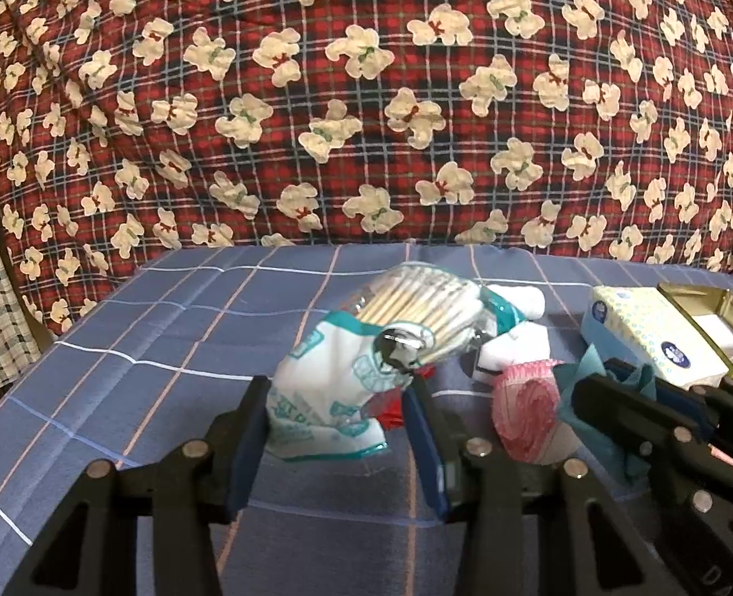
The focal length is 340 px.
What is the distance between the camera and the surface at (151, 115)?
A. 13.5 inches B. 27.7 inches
A.
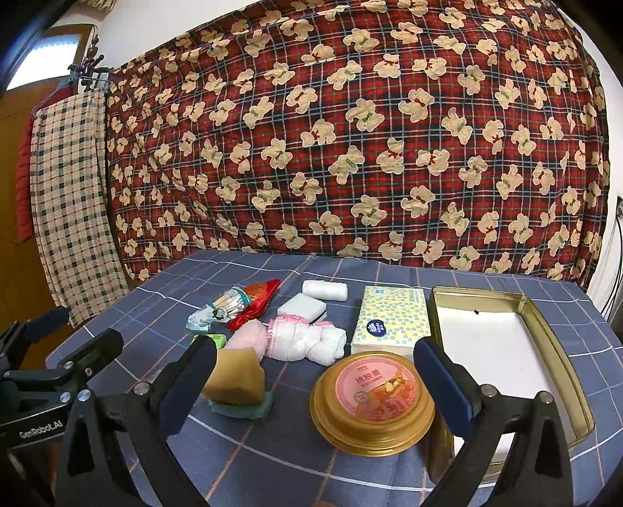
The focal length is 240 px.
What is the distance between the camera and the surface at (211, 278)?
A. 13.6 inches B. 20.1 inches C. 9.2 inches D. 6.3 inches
B.
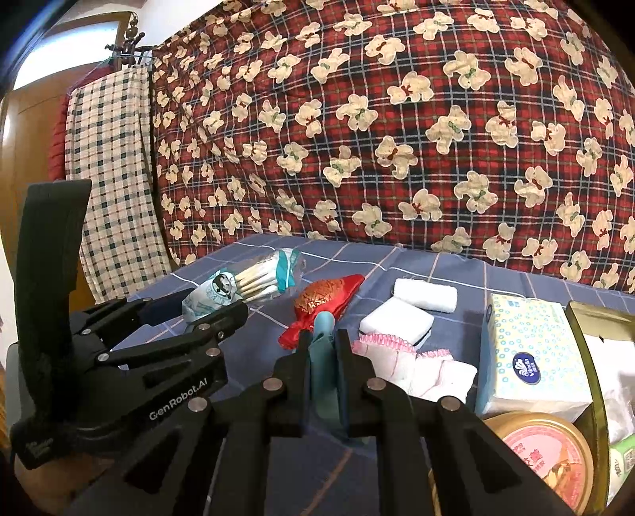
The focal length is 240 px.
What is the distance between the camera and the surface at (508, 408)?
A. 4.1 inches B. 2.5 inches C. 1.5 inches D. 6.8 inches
A.
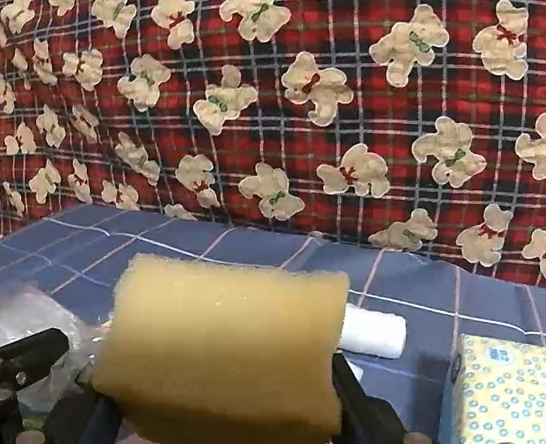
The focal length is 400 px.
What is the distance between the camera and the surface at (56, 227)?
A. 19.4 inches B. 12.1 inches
A.
